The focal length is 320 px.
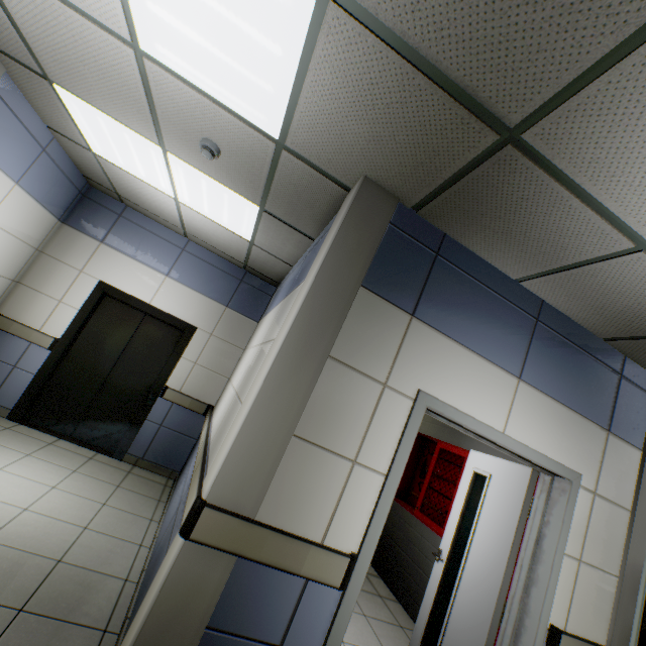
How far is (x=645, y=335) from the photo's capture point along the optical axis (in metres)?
2.42

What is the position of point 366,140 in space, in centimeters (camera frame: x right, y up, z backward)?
(26, 106, -188)

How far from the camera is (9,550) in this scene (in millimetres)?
2297

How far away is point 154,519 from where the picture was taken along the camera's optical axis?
11.5ft

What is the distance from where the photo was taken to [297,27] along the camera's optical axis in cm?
147

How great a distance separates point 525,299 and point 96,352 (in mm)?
5348

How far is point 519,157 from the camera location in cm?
158

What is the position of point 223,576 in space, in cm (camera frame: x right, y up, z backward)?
(-50, -129, -164)

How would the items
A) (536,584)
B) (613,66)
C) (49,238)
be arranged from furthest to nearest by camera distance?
(49,238) > (536,584) > (613,66)

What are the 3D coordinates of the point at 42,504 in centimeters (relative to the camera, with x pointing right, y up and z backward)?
(-254, -164, -293)

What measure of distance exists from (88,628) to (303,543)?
1.55 metres

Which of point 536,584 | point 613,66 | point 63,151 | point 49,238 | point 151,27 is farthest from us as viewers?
point 49,238

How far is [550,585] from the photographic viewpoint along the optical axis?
2242 mm

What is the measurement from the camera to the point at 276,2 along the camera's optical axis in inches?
55.6

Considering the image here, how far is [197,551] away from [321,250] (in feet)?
6.03

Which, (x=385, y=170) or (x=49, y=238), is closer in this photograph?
(x=385, y=170)

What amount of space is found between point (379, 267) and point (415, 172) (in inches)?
23.8

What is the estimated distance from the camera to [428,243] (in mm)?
2277

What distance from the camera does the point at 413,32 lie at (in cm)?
130

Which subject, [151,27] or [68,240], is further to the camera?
[68,240]

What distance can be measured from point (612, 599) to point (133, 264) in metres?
6.32

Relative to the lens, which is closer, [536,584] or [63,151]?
[536,584]

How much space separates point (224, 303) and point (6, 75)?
10.6 ft
